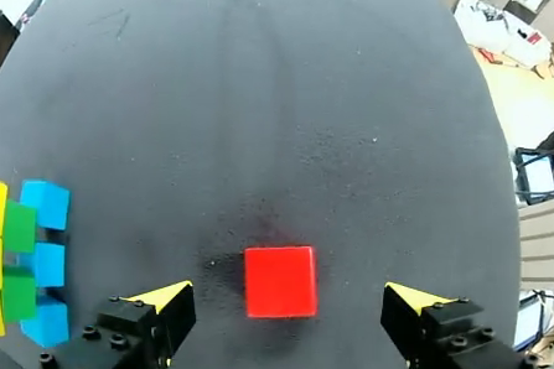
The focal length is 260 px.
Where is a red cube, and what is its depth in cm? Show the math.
Position in the image: (279, 273)
Opposite edges: (245, 283), (316, 281)
Span in the image = √((316 − 245)² + (283 − 281)²) = 71 px
True span ≈ 3.0 cm
Distance from the camera = focal length × true span / span in the image = 260 × 3.0 / 71 = 11.0 cm
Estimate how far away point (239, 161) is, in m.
0.150
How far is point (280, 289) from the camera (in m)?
0.104
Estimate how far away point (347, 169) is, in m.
0.149
